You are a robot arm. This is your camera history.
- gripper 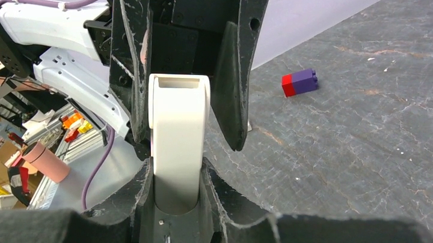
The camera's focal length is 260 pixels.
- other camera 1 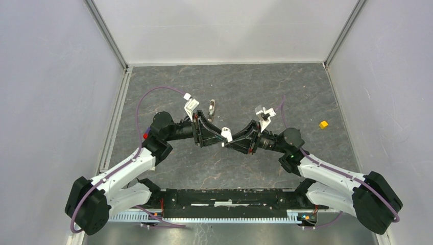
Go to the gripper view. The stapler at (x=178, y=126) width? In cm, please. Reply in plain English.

Somewhere near 2.3 cm.

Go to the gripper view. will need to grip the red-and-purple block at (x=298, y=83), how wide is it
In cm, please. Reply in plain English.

Around 4.2 cm, I'd say.

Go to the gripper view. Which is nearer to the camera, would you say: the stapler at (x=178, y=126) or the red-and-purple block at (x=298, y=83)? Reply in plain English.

Should be the stapler.

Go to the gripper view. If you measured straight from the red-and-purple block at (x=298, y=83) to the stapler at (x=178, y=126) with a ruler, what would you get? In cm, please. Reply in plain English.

That's roughly 45.9 cm.

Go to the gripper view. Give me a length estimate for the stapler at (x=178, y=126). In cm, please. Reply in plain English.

Roughly 6.8 cm at its longest.

